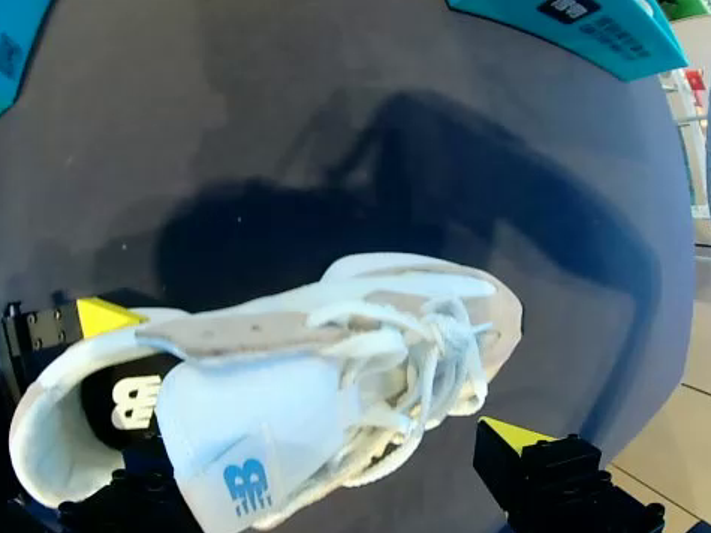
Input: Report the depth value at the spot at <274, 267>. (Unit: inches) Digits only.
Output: 7.5
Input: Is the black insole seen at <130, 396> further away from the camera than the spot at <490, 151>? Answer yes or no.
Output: No.
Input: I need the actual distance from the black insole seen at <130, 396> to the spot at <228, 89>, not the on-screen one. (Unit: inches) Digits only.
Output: 7.7
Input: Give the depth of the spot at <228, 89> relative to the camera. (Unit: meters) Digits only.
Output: 0.176
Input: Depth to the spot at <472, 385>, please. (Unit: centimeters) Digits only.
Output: 13.4
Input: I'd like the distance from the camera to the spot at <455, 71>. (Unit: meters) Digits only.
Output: 0.217
